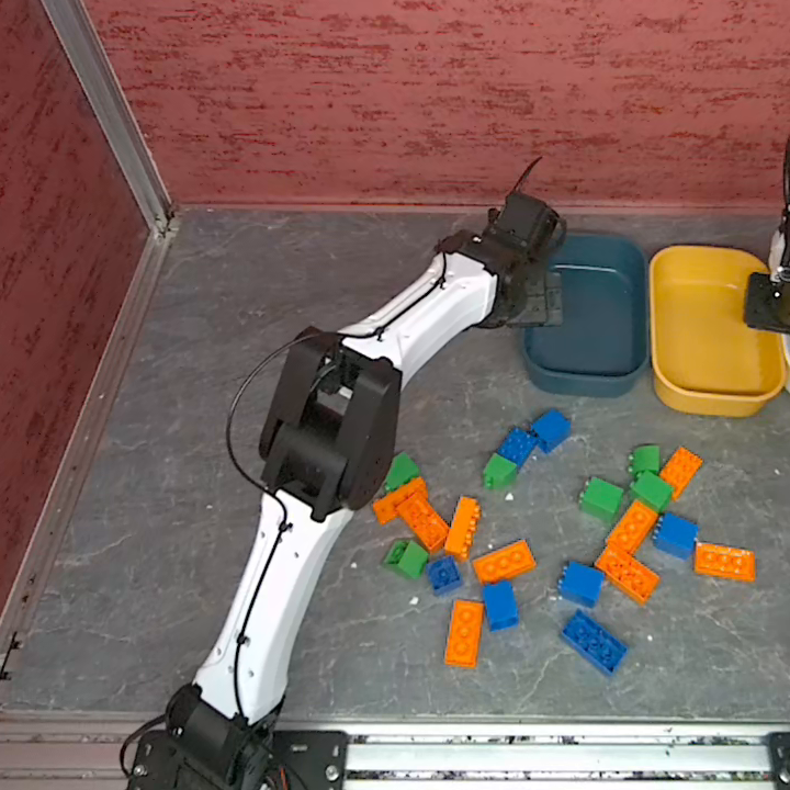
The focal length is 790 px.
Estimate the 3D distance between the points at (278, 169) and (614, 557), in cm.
75.2
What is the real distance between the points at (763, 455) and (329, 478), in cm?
58.6
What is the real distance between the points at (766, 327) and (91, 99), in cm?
94.7
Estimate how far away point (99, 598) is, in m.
0.872
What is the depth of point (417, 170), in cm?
121.8
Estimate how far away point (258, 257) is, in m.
1.191
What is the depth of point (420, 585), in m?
0.876
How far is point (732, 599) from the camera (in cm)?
87.0
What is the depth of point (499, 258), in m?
0.776
